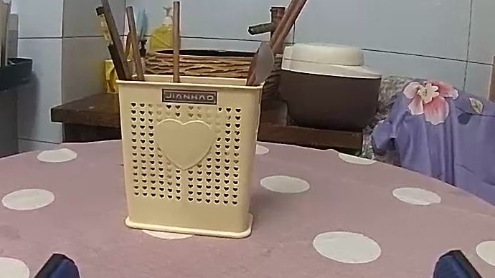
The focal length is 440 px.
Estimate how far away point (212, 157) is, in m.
0.420
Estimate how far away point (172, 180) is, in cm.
42.9
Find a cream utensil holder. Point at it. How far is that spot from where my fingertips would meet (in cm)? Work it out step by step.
Where the fingertips would meet: pixel (259, 252), depth ≈ 12.9 cm
Cream utensil holder: pixel (191, 135), depth ≈ 41.4 cm
Ahead = object depth - fingertip depth = 41.4 - 12.9 = 28.5 cm
Right of the fingertips ≈ -6.2 cm
Down from the fingertips ≈ -3.3 cm
Total distance = sqrt(ahead^2 + right^2 + down^2) = sqrt(28.5^2 + (-6.2)^2 + (-3.3)^2) = 29.4 cm
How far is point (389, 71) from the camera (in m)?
1.396
